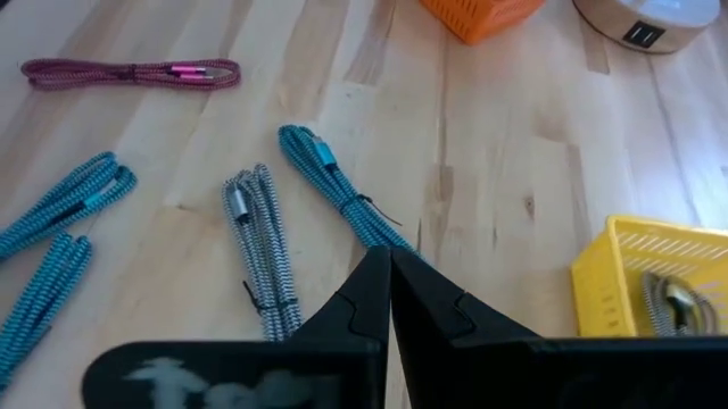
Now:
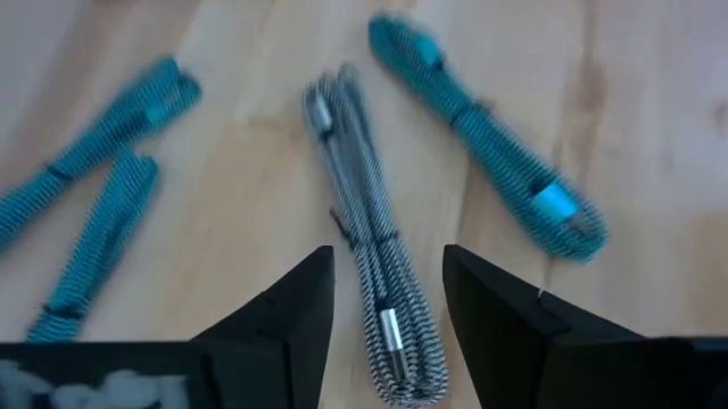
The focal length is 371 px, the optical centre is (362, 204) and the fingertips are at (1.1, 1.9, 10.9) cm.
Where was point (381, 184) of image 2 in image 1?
[284, 259]
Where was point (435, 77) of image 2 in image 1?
[330, 175]
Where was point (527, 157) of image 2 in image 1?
[396, 236]
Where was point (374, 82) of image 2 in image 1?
[282, 177]
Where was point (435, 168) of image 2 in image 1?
[328, 246]
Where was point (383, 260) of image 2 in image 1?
[284, 321]
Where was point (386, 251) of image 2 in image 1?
[286, 314]
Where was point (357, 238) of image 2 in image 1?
[264, 303]
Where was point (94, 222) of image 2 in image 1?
[26, 297]
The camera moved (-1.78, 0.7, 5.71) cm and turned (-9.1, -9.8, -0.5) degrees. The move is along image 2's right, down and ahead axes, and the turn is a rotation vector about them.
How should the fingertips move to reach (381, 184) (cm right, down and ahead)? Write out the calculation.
Same point in image 1: (284, 259)
Lens distortion: small
With the camera's turn undone = (284, 259) rotated by (9.1, 9.8, 0.5) degrees = (349, 199)
Parallax in x = 349 - 381 = -32 px
Pixels from centre = 349 - 362 = -13 px
Depth = (focal length × move right - pixels from centre × move ahead) / parallax = (371 × (-1.78) - (-13) × 5.71) / (-32) = (-660.38 - (-74.23)) / (-32) = -586.15 / (-32) = 18.3 cm
Right of the camera = (x - centre x) × depth / focal length = (381 - 362) × 18.3 / 371 = 0.9 cm
Down from the camera = (y - centre y) × depth / focal length = (184 - 204) × 18.3 / 371 = -1.0 cm
From the fingertips = (right, down, depth) - fingertips = (0.9, -1.0, 18.3) - (1.1, 1.9, 10.9) = (-0.2, -2.9, 7.4) cm
Between the fingers? no
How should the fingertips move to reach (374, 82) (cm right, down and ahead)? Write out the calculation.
Same point in image 1: (282, 177)
Lens distortion: small
With the camera's turn undone = (282, 177) rotated by (9.1, 9.8, 0.5) degrees = (346, 117)
Parallax in y = 117 - 82 = 35 px
Pixels from centre = 117 - 204 = -87 px
Depth = (focal length × move down - pixels from centre × move ahead) / parallax = (371 × 0.7 - (-87) × 5.71) / 35 = (259.7 - (-496.77)) / 35 = 756.47 / 35 = 21.6 cm
Right of the camera = (x - centre x) × depth / focal length = (374 - 362) × 21.6 / 371 = 0.7 cm
Down from the camera = (y - centre y) × depth / focal length = (82 - 204) × 21.6 / 371 = -7.1 cm
From the fingertips = (right, down, depth) - fingertips = (0.7, -7.1, 21.6) - (1.1, 1.9, 10.9) = (-0.4, -9.0, 10.7) cm
Between the fingers? no
